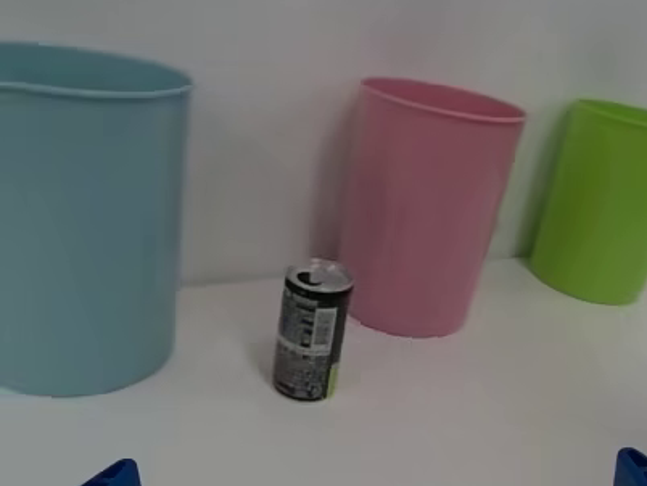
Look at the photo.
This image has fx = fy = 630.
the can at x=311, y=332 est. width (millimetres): 49
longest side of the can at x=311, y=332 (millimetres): 111
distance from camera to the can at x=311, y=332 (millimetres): 472
